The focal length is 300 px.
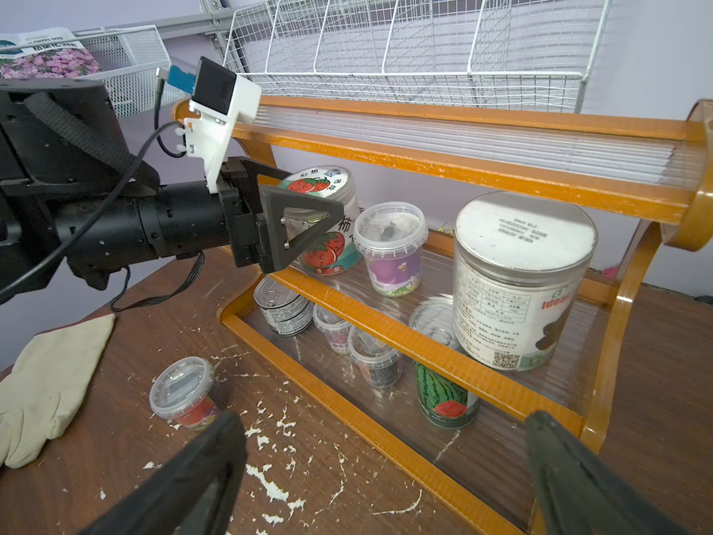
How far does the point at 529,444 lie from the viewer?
0.092 meters

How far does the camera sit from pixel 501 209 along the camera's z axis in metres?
0.200

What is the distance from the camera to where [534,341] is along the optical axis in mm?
195

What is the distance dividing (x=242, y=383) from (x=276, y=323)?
0.091m

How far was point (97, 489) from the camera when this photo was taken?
0.385 metres

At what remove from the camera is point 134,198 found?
0.229m

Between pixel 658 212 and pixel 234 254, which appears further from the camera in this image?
pixel 234 254

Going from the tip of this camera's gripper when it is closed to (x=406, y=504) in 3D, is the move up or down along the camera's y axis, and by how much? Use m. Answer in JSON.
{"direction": "down", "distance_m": 0.175}

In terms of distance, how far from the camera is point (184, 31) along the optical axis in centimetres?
63.6

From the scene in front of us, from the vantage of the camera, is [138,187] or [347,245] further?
[347,245]

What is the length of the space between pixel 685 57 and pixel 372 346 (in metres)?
0.460

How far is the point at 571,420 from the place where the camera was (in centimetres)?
18.3

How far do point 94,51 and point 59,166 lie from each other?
1.582ft

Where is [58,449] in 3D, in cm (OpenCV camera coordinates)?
(-38.7, 22.1, 43.4)

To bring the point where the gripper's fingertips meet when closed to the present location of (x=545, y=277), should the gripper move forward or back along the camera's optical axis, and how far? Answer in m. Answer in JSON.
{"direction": "forward", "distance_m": 0.064}

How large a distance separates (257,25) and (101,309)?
614 millimetres

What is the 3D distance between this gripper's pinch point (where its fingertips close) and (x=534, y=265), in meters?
0.123

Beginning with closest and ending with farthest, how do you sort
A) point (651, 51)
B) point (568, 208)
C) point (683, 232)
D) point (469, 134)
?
point (683, 232), point (568, 208), point (469, 134), point (651, 51)

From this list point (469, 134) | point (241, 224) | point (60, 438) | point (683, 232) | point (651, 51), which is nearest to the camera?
point (683, 232)

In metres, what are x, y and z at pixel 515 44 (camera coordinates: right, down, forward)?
(0.211, -0.274, 0.372)

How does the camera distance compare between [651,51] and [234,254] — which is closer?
[234,254]

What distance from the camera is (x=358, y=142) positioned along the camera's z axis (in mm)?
225

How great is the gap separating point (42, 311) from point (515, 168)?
32.87 inches

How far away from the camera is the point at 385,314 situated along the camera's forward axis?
0.927 feet

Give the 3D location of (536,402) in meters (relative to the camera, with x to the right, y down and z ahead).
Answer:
(0.124, 0.086, 0.197)

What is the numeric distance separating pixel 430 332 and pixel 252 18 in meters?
0.700

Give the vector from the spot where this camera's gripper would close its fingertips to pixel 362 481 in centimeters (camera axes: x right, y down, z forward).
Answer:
(0.0, 16.5, 23.2)
